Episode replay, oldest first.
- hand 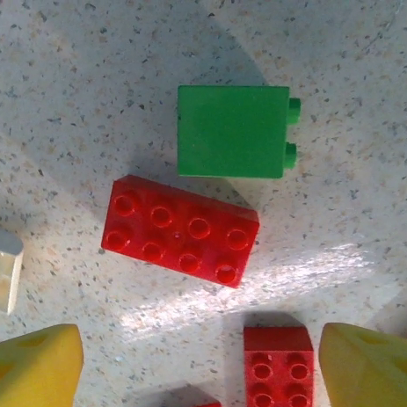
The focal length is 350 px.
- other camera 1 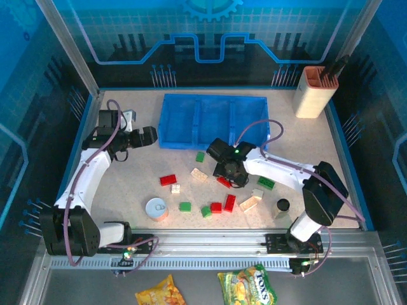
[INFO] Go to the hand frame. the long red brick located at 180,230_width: 3 cm.
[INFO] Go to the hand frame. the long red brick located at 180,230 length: 6 cm.
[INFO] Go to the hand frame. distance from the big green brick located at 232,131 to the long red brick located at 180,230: 5 cm.
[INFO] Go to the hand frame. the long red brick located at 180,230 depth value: 14 cm.
